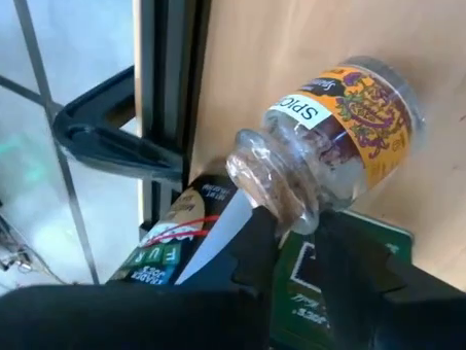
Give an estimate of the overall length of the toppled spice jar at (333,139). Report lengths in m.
0.066 meters
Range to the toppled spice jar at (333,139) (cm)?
10.1 centimeters
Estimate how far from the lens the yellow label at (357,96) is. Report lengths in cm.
10.7 centimeters
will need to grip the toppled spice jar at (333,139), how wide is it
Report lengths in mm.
41 millimeters
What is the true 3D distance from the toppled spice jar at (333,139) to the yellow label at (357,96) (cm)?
1.8 centimeters
